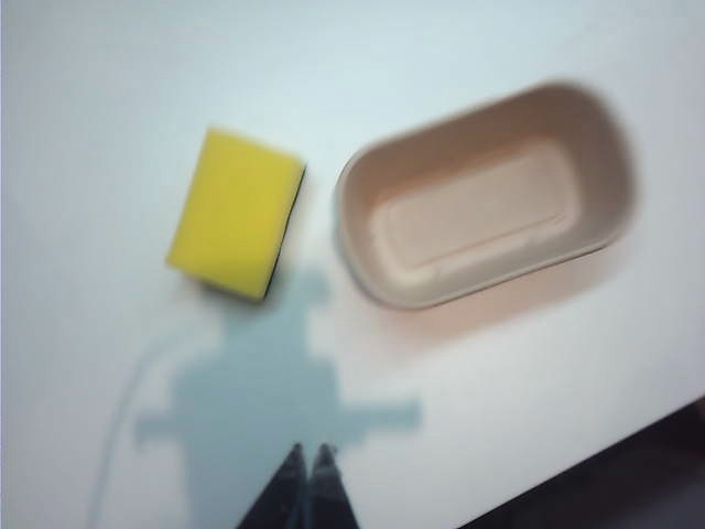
Let me know the depth of the spot at (6, 398). Use centimetres. Number only.
Answer:
37.7
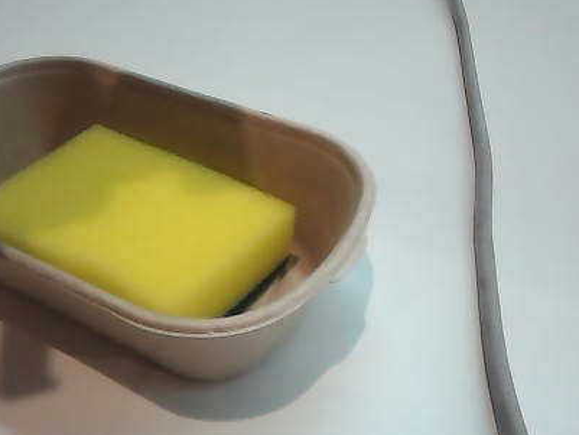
Let me know the depth of the spot at (402, 275). Use centimetres. Number only.
Answer:
26.5
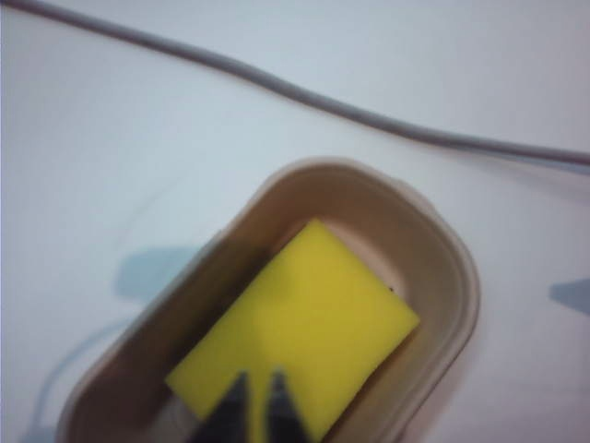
Let me know the depth of the spot at (93, 209). Use centimetres. Number only.
Answer:
23.2
